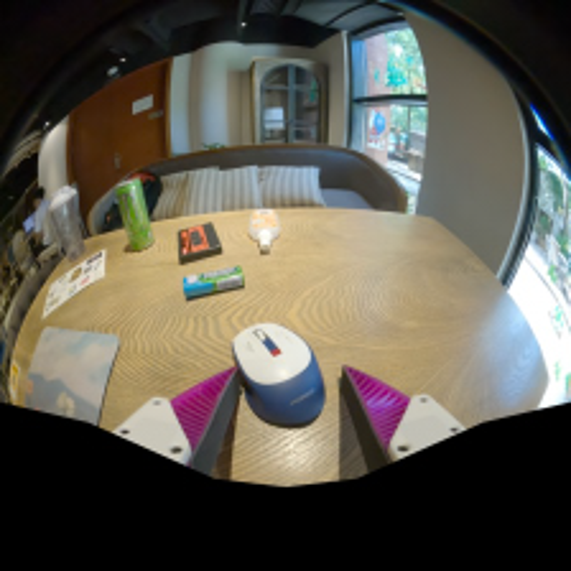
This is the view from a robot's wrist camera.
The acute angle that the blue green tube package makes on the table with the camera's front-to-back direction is 72°.
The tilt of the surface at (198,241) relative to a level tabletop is 1°.
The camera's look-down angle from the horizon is 40°.
